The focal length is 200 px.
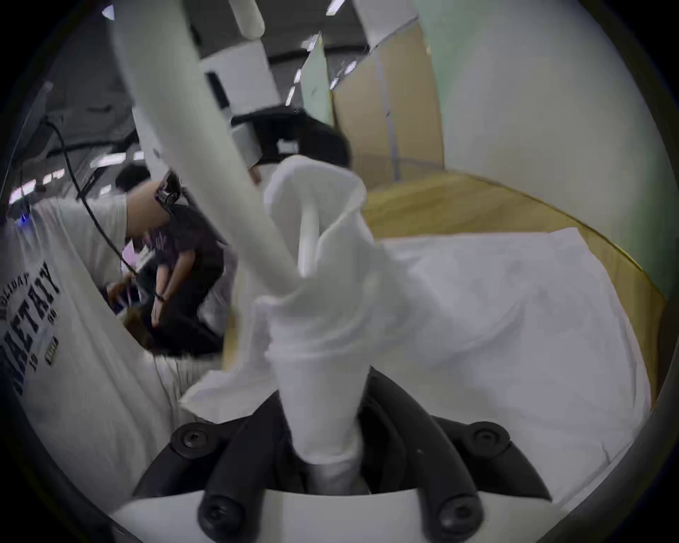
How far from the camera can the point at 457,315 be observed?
19.3 centimetres

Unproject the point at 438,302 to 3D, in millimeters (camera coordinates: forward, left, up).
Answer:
(214, -115, -36)

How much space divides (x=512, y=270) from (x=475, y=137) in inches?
21.13

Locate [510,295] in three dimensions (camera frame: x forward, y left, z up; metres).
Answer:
(0.187, -0.209, -0.029)

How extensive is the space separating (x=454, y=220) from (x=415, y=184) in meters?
0.277

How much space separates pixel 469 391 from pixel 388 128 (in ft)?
3.891

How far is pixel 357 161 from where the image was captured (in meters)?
1.512

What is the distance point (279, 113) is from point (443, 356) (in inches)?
10.49

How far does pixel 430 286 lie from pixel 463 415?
0.159 metres

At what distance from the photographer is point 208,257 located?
1.092 m

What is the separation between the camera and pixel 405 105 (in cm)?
68.2

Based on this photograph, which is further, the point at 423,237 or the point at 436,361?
the point at 423,237

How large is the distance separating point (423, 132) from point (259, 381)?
3.202ft

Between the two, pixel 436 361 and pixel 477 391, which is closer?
pixel 477 391

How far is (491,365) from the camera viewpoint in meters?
0.140

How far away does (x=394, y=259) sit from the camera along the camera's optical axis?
292 mm

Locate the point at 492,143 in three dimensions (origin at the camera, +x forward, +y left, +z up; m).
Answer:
(0.410, -0.463, 0.390)

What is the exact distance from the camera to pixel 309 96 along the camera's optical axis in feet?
6.062

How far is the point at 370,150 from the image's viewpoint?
1.211 metres

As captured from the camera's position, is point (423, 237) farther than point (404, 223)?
No

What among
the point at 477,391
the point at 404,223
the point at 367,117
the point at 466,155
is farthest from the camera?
the point at 367,117

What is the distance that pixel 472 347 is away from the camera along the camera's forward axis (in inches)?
6.35

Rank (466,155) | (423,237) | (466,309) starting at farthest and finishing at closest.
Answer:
(466,155) > (423,237) > (466,309)
